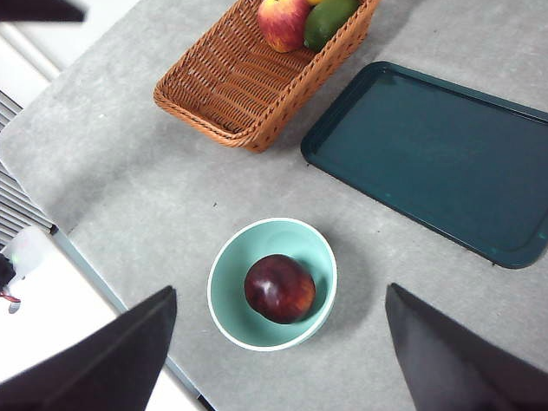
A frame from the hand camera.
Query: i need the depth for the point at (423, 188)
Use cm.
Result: ~39.0 centimetres
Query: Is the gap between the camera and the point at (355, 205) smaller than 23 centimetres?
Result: no
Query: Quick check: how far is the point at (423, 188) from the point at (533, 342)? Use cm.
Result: ~16.0 centimetres
